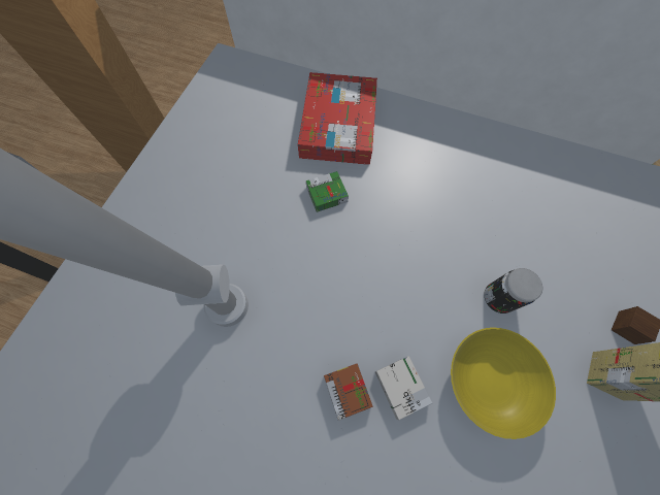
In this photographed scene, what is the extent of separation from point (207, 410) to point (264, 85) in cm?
83.4

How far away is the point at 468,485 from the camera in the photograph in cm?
61.6

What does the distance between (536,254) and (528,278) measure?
0.173 m

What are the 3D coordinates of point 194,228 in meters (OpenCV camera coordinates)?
(-0.315, -0.044, 0.800)

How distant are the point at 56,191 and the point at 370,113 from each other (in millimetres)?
763

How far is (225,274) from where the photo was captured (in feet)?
1.932

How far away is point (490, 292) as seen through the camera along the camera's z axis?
2.345ft

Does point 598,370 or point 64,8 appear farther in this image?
point 64,8

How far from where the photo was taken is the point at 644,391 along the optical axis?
591 mm

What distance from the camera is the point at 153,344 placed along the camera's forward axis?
2.294 feet

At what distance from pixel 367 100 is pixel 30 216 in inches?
32.06

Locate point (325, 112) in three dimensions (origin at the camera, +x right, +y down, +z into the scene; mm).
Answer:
(-12, -339, 868)

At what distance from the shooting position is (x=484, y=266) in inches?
30.50

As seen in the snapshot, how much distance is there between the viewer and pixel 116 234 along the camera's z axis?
11.42 inches

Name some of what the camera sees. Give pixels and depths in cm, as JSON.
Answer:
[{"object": "bowl", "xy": [503, 383], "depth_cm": 67.8}, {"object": "box", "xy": [348, 391], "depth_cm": 64.7}, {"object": "block", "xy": [636, 325], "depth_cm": 67.9}, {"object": "jar", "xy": [513, 291], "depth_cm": 64.3}]

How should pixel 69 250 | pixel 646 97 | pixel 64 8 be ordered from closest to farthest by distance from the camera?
1. pixel 69 250
2. pixel 646 97
3. pixel 64 8

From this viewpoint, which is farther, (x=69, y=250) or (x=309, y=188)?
(x=309, y=188)

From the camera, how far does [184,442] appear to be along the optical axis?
2.080 feet
